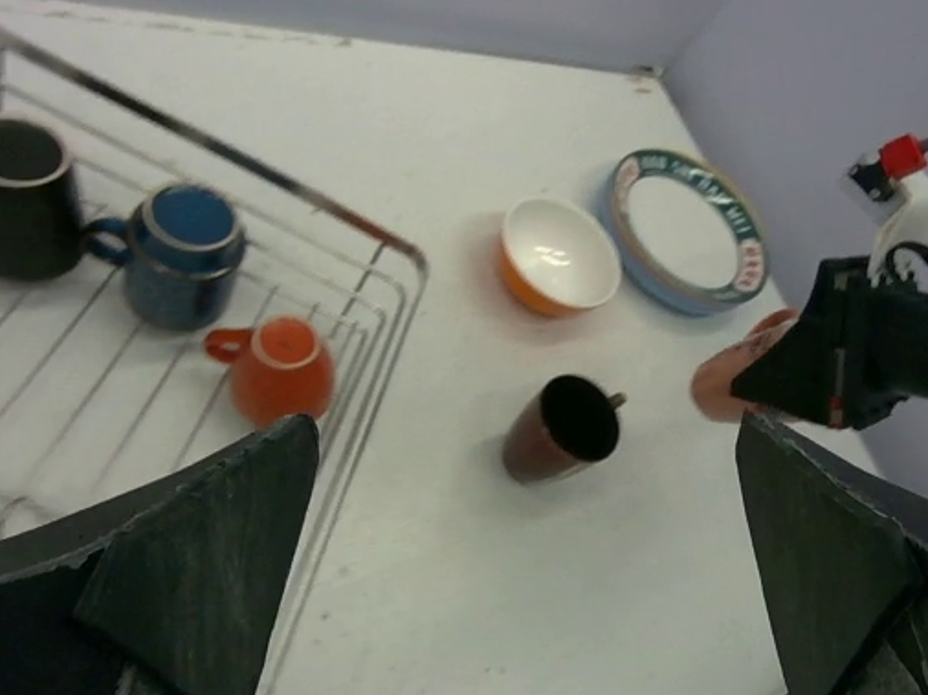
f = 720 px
If a tracker's offset is estimated x minus true x (rightward positive), and it put the estimate on the blue mug near (178, 248) when the truth was the black mug near (21, 198), is the offset positive or negative?
positive

To crop this photo so the black mug near (21, 198) is cut out but the blue mug near (178, 248) stays in, which side should be trimmed: right or left?
left

